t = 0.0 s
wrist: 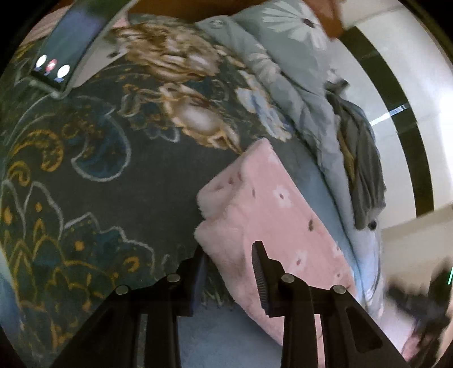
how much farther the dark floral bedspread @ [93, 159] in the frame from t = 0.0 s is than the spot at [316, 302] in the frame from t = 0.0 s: 1.6 in
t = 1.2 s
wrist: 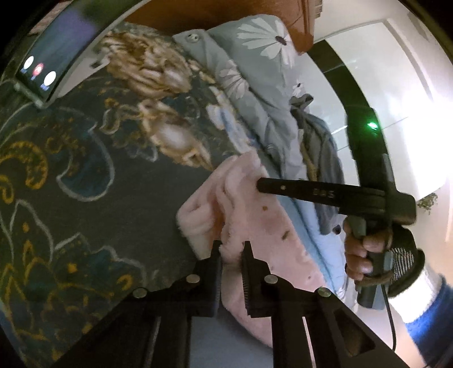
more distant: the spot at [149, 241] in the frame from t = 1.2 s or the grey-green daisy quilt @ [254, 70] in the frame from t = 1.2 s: the grey-green daisy quilt @ [254, 70] in the frame from t = 1.2 s
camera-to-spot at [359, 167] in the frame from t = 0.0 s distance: 14.4 in
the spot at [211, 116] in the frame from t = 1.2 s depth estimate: 11.7 in
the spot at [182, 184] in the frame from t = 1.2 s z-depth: 7.2 in
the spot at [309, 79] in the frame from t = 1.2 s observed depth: 47.8 in
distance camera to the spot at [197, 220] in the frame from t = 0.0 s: 5.8 in
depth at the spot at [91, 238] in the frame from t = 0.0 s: 3.4 in
